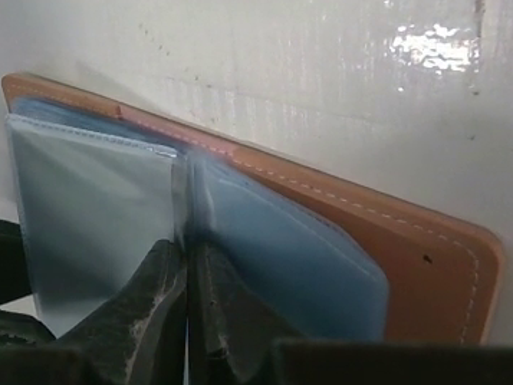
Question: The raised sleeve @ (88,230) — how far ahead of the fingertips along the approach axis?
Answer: 18mm

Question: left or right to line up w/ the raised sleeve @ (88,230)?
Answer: left

